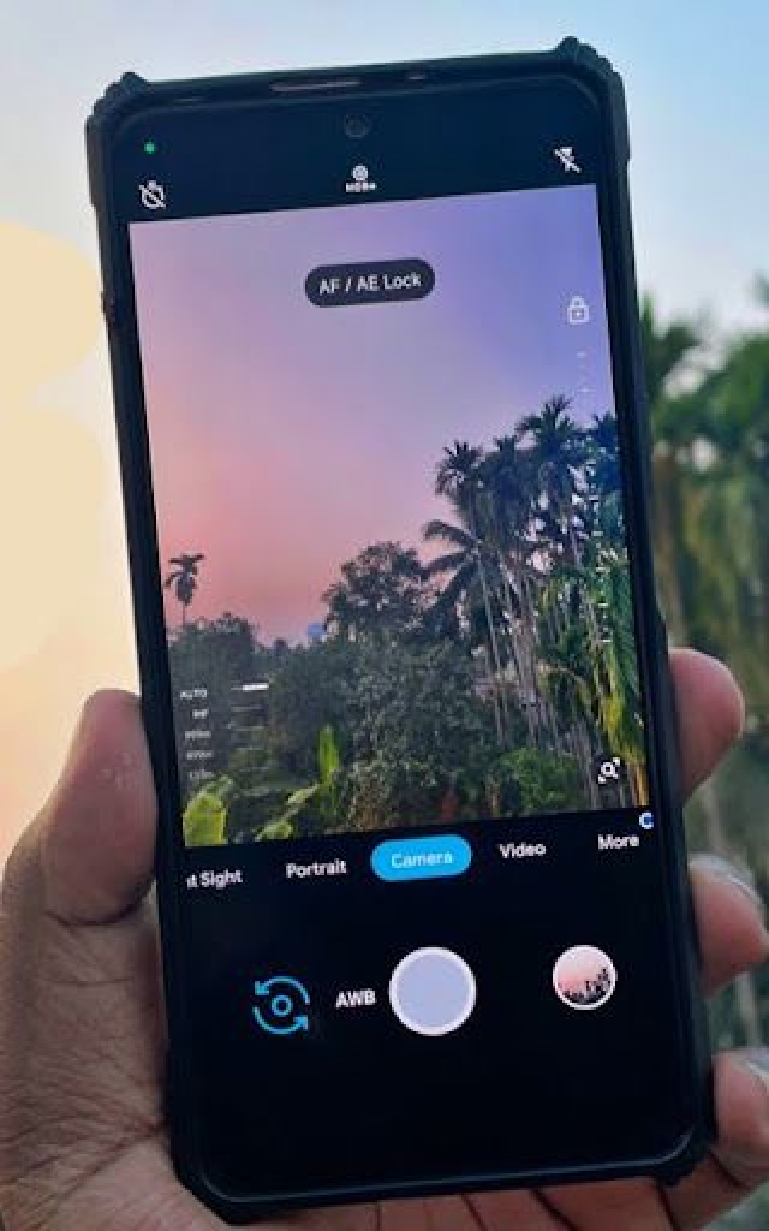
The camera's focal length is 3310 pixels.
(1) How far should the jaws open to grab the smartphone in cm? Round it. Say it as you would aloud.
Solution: eight centimetres
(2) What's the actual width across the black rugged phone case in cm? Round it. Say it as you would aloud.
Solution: eight centimetres
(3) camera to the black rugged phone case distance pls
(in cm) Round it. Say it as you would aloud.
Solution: forty-nine centimetres
